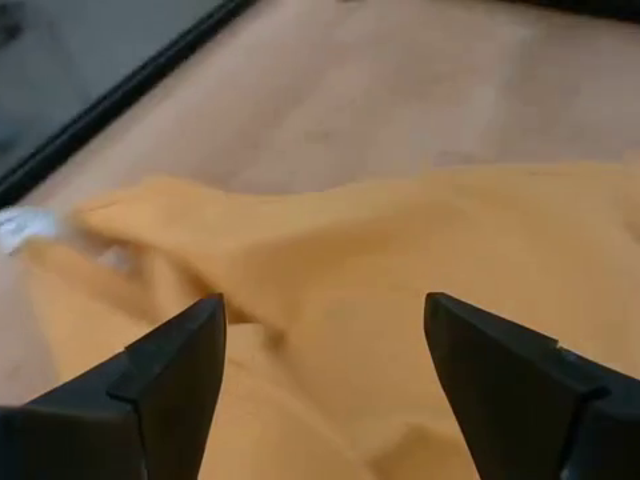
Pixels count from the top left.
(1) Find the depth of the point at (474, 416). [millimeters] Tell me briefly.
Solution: The camera is separated from the point at (474, 416) by 87 millimeters.
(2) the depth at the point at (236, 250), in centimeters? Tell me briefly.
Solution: From where the picture was taken, the point at (236, 250) is about 28.0 centimeters away.
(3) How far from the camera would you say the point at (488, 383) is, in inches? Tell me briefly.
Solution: The camera sees the point at (488, 383) at a depth of 3.2 inches.
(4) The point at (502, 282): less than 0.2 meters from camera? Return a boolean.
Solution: False
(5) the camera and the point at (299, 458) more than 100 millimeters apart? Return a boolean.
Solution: True
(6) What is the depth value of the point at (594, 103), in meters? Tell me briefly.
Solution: The distance between the lens and the point at (594, 103) is 0.442 meters.
